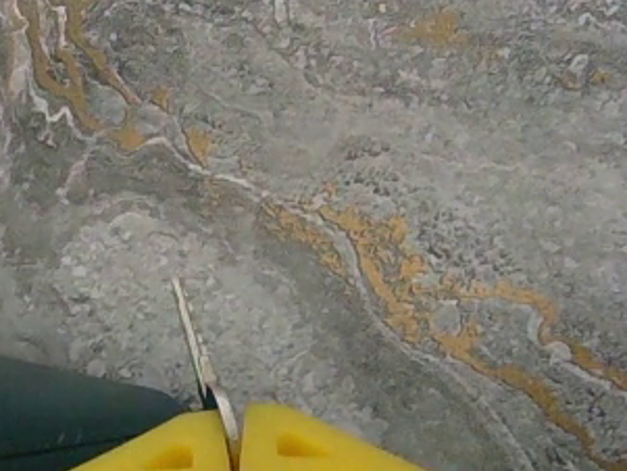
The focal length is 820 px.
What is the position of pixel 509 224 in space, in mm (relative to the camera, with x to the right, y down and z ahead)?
(31, -2, 135)

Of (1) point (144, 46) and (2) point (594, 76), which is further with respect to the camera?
(1) point (144, 46)

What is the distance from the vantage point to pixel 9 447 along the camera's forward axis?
9.2 cm

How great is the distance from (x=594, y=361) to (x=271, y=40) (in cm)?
7.7

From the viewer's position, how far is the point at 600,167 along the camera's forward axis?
0.132 metres

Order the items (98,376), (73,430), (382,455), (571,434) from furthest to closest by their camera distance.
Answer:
(98,376)
(571,434)
(73,430)
(382,455)

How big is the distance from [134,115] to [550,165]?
7.8cm

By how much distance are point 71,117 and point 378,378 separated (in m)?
0.079

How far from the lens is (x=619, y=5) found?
134mm

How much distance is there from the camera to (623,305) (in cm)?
12.9

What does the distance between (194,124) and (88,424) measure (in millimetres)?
64

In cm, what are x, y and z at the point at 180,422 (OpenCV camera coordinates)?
(-1.4, 2.0, 8.9)

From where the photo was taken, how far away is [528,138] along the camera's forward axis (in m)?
0.136

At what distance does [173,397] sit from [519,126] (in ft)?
0.250

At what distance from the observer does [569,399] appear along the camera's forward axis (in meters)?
0.130

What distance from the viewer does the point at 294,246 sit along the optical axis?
0.475 ft

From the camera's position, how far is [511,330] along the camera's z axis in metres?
0.133

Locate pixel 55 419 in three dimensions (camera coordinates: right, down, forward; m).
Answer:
(-0.033, 0.024, 0.104)

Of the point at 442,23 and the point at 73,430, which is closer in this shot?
the point at 73,430

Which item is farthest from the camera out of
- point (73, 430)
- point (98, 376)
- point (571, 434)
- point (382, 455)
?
point (98, 376)

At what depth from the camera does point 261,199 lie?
0.148 m

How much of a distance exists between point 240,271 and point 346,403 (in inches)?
1.14
